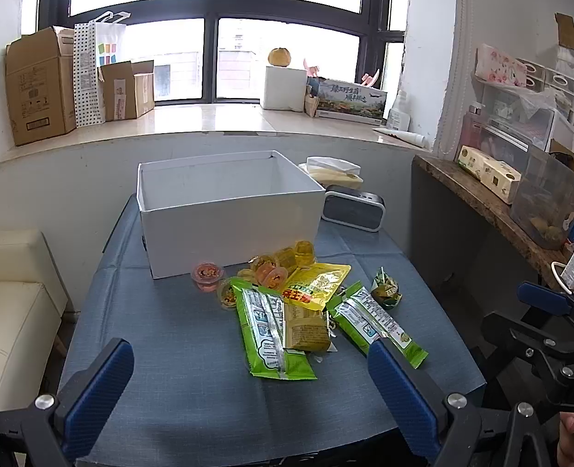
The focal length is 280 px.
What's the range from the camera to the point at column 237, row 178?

About 23.3 in.

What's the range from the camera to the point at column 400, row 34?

About 36.4 in.

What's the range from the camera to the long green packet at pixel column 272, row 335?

About 11.6 in.

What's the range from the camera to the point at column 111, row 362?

About 3.1 in.

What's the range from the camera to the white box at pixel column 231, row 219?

About 15.8 in.

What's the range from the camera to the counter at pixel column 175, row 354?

About 11.8 in.

